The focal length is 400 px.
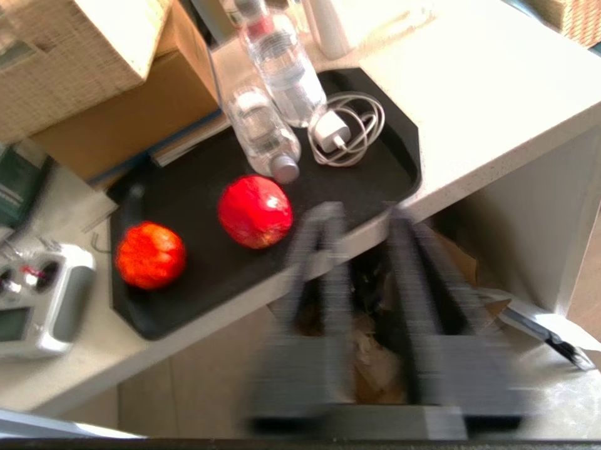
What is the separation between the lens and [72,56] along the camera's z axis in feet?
1.74

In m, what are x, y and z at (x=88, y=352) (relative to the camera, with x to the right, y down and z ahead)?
(-0.273, 0.165, 0.537)

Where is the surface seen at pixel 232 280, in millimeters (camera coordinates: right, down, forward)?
(-82, 67, 495)

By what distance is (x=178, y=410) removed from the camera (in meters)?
1.41

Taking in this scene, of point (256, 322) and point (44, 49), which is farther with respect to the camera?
point (256, 322)

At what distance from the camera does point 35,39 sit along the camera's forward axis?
513 mm

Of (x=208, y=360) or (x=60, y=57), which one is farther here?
(x=208, y=360)

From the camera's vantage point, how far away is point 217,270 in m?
0.52

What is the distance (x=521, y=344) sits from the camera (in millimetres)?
1075

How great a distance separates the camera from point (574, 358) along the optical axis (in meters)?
0.96

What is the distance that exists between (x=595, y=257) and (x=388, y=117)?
3.389 ft

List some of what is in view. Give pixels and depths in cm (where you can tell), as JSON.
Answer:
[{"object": "remote controller", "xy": [19, 306], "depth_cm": 56.4}, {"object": "charger cable", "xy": [345, 128]}, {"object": "black tray", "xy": [364, 180], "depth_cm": 48.7}]

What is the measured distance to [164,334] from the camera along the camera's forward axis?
1.648 ft

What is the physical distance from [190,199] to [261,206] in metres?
0.20

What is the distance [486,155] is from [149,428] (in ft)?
4.73

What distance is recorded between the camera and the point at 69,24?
1.634ft

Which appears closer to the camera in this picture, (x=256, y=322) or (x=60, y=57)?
(x=60, y=57)

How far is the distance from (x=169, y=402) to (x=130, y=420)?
0.17 m
